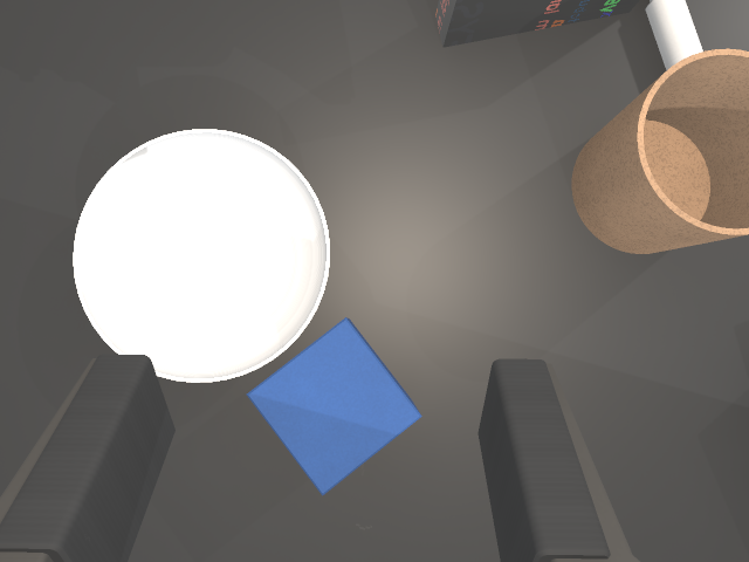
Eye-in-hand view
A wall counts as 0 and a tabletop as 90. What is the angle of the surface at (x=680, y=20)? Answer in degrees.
89°.

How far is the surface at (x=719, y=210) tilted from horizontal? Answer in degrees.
88°.

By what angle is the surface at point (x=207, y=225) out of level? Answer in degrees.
0°.

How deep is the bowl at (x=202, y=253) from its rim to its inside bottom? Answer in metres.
0.022 meters.

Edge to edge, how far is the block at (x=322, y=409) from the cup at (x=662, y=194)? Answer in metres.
0.095 meters.

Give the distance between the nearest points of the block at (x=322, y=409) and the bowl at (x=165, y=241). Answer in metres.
0.004 meters.

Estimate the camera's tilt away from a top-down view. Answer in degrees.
5°.

